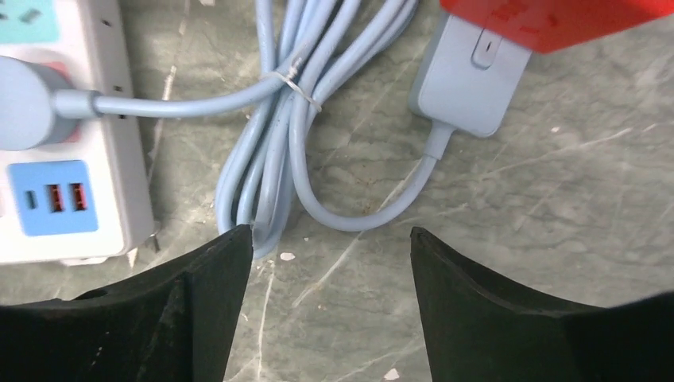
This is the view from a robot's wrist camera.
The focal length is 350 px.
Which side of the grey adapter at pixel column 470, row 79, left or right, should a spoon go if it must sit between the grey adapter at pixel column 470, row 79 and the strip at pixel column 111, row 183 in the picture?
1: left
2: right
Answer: 1
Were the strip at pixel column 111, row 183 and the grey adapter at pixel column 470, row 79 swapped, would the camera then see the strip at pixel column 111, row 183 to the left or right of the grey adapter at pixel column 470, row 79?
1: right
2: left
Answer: 1
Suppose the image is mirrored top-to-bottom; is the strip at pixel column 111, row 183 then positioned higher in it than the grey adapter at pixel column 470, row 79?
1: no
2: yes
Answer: 2
